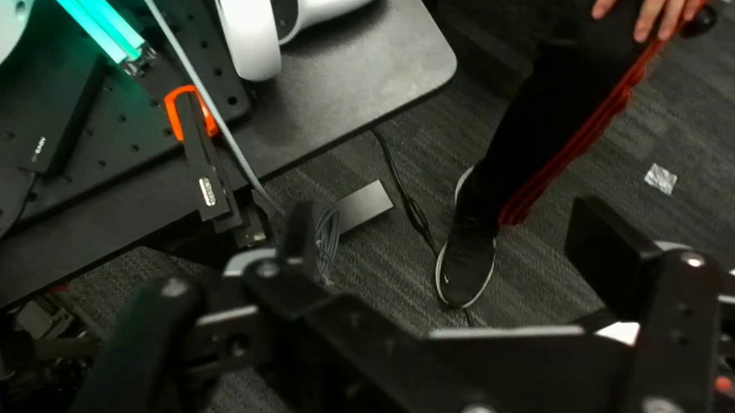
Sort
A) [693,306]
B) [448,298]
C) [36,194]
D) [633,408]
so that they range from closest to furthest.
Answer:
[633,408] < [693,306] < [36,194] < [448,298]

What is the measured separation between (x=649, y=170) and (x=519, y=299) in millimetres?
484

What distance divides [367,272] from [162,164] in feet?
2.730

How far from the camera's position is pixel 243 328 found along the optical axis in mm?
102

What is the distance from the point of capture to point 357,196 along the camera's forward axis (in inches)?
45.79

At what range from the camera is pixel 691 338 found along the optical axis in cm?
8.0

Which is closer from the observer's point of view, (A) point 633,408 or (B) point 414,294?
(A) point 633,408

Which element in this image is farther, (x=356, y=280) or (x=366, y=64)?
(x=356, y=280)

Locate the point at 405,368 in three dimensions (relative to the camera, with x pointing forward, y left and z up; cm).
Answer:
(7.5, -0.6, -2.5)

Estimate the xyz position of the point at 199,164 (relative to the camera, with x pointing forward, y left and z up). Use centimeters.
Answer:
(33.0, 11.1, 2.8)

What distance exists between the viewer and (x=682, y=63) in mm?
1342

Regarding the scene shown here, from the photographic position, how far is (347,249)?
1.170 meters

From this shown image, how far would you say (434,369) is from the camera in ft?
0.243

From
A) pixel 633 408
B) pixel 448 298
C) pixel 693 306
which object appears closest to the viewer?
pixel 633 408

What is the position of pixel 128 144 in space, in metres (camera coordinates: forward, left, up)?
(0.351, 0.169, 0.044)

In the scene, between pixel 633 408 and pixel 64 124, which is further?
pixel 64 124

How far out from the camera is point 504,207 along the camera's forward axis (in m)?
1.047

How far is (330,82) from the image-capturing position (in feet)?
1.288

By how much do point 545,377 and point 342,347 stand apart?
0.034m

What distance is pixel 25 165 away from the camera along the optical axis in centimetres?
33.3

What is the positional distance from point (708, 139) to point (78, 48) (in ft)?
4.708

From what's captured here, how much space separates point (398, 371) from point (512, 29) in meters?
1.395

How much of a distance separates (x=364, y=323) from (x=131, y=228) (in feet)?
1.021
